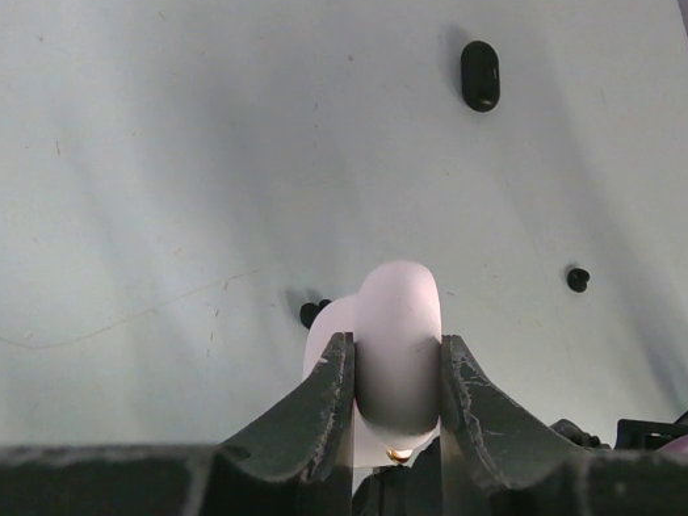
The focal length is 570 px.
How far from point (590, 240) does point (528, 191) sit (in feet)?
0.33

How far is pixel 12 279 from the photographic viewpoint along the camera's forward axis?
1.108 ft

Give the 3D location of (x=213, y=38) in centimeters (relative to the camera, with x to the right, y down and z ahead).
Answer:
(-9.0, -15.5, 41.6)

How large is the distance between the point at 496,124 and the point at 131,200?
1.119 ft

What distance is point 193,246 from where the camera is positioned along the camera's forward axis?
0.39 metres

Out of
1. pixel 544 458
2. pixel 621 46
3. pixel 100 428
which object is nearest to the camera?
pixel 544 458

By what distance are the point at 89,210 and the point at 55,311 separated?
6.3 cm

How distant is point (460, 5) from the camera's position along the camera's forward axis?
541 mm

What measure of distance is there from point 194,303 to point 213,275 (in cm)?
2.3

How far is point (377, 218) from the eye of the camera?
0.46m

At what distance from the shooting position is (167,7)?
0.40 m

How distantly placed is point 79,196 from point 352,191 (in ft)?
0.62

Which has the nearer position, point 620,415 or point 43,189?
point 43,189

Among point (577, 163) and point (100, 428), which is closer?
point (100, 428)

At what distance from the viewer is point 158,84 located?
0.39m

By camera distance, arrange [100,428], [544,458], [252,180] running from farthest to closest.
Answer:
[252,180]
[100,428]
[544,458]

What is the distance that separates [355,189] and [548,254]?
0.736 ft

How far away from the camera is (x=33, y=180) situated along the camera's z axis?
0.35 m

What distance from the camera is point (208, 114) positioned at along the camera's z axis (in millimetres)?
406

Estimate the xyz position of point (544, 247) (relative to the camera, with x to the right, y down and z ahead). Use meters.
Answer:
(0.202, -0.011, 0.549)

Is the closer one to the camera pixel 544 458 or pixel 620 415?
pixel 544 458

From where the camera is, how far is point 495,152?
53.5 centimetres

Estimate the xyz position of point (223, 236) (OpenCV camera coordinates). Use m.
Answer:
(-0.080, -0.014, 0.398)
